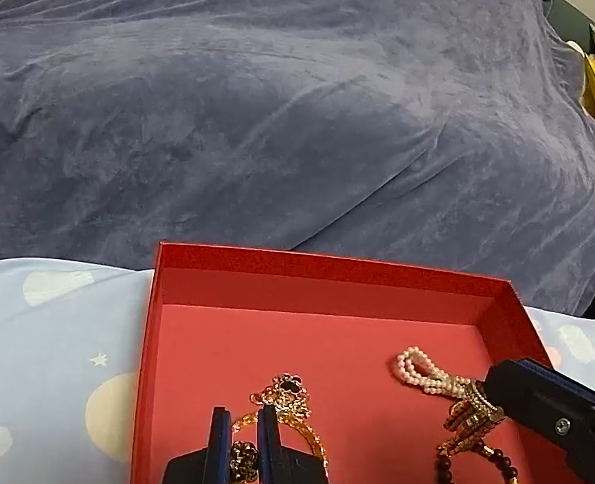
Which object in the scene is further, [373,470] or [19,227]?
[19,227]

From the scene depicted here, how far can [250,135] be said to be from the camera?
25.43 inches

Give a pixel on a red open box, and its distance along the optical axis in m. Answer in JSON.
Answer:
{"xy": [383, 274], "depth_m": 0.261}

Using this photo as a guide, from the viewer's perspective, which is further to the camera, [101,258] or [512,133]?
[512,133]

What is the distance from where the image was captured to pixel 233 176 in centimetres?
66.3

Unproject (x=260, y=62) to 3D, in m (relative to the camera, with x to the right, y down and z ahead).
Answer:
(-0.055, -0.304, 0.670)

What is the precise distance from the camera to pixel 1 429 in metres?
0.158

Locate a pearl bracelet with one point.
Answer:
(421,370)

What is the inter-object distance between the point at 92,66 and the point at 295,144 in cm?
34.4

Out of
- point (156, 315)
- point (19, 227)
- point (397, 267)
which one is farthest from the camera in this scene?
point (19, 227)

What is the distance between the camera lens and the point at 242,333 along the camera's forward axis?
0.813 feet

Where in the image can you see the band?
[469,415]

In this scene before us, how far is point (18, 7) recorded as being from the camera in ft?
2.408

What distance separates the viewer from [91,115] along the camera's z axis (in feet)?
1.887

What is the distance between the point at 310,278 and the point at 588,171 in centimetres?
97.8

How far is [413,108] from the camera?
2.413 feet

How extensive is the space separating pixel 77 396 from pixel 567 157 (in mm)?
1057

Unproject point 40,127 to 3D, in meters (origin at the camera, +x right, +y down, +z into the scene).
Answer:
(-0.388, -0.195, 0.561)

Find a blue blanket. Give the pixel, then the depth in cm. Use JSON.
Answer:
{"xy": [177, 95], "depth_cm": 60.3}

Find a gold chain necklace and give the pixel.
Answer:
(301, 405)

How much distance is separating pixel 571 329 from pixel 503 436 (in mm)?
189

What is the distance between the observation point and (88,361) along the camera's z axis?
0.669ft
